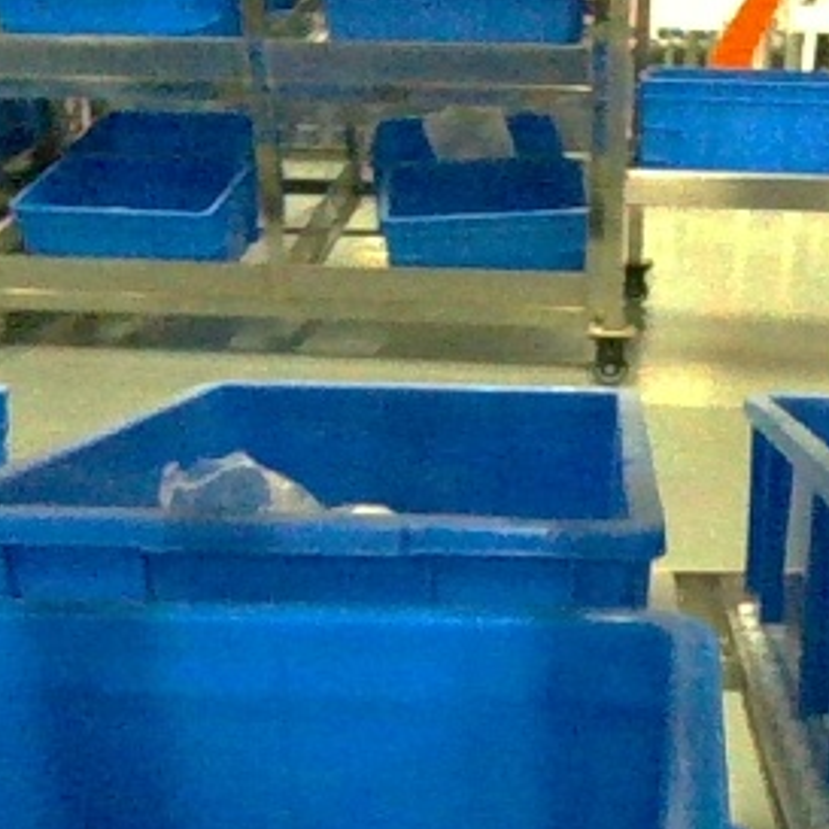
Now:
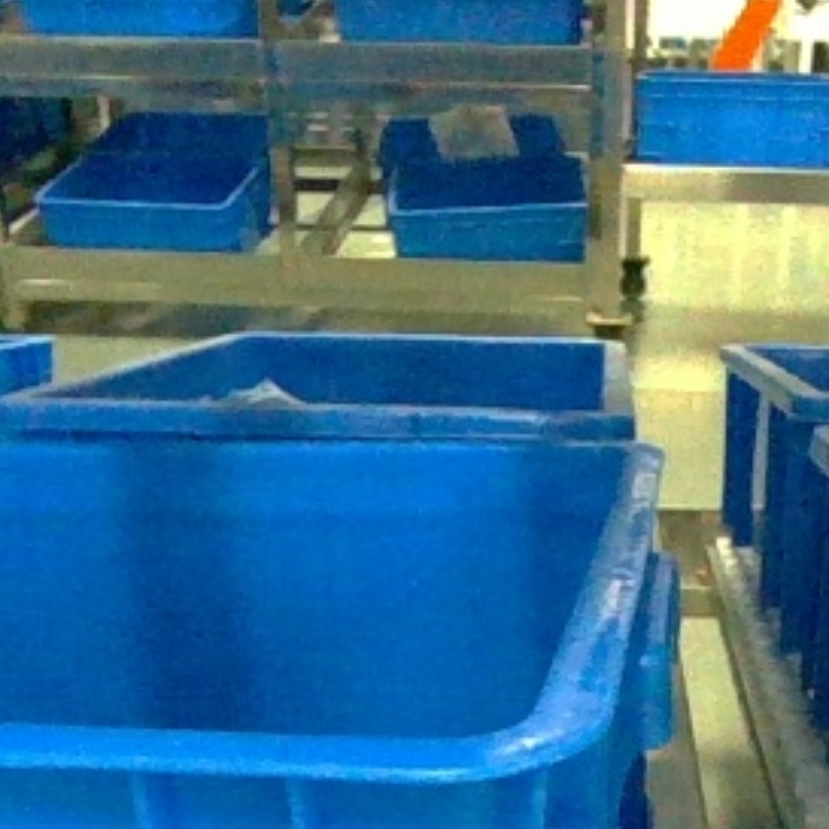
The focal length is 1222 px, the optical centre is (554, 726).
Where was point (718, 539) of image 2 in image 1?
[741, 604]
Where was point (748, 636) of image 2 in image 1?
[783, 736]
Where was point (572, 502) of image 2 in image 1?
[604, 692]
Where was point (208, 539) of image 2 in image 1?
[146, 719]
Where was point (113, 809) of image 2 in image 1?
out of view
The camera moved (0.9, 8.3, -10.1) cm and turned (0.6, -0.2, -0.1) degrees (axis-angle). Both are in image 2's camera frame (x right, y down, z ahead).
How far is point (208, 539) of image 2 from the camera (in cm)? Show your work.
Match in image 1: (146, 719)
Lens distortion: small
Corrected for the turn = (146, 719) rotated by (-0.6, 0.2, 0.1) degrees = (151, 731)
Parallax in y = 731 - 539 = 192 px
Pixels from centre = 731 - 726 = 5 px
Depth = (focal length * move down - pixels from centre * move ahead) / parallax = (1222 * 8.3 - 5 * (-10.1)) / 192 = (10142.6 - (-50.5)) / 192 = 10193.1 / 192 = 53.1 cm
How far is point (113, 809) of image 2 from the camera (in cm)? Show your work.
Match in image 1: out of view, so can't triangulate
Depth ≈ 21.3 cm
